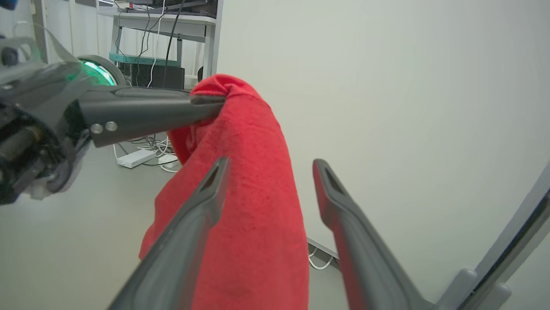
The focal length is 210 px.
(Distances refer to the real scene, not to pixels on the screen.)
The point at (x=110, y=171) lies at a distance from the point at (x=77, y=107) of about 123.2 cm.
The estimated distance from the point at (x=251, y=63) to the point at (x=380, y=219) is 65.7 cm.
As the crow flies, the point at (x=157, y=161) to the point at (x=197, y=108) is 128.0 cm.
The offset in depth of the point at (x=251, y=63) relative to the point at (x=77, y=107) is 63.6 cm.
